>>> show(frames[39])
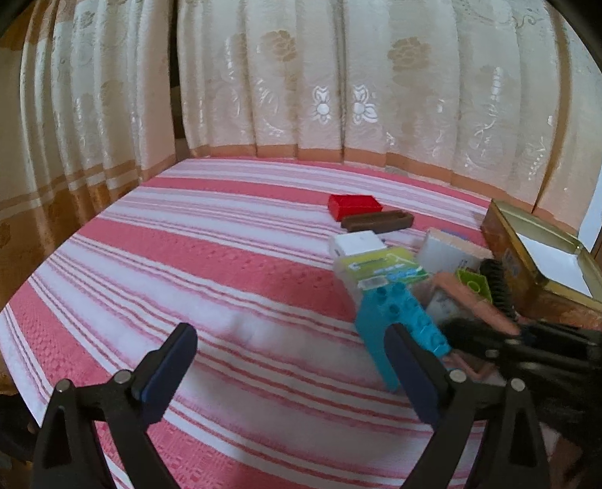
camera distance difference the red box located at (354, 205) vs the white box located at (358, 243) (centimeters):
6
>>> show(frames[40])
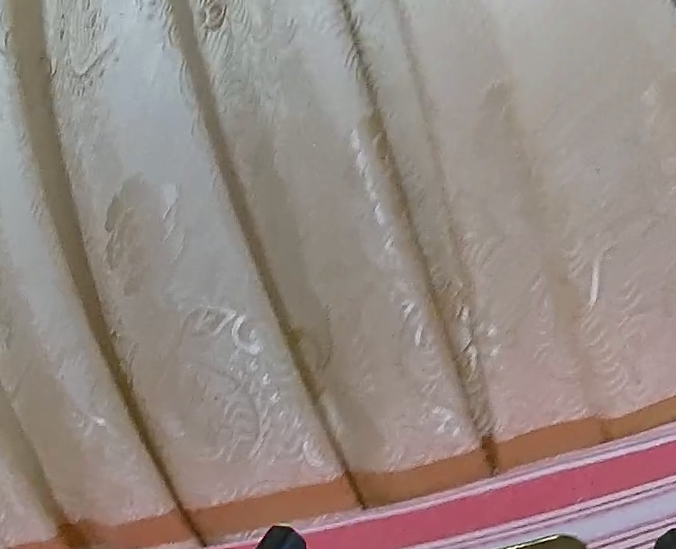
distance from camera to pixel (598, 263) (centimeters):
36
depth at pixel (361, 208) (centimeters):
37
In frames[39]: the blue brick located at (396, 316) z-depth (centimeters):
13
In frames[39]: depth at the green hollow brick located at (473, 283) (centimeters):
16
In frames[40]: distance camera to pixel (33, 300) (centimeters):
40
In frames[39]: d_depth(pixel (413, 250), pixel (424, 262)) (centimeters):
4
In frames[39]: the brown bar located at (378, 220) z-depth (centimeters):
28
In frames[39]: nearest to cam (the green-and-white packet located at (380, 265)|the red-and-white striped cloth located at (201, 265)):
green-and-white packet
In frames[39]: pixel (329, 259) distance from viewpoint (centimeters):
24
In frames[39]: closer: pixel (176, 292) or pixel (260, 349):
pixel (260, 349)
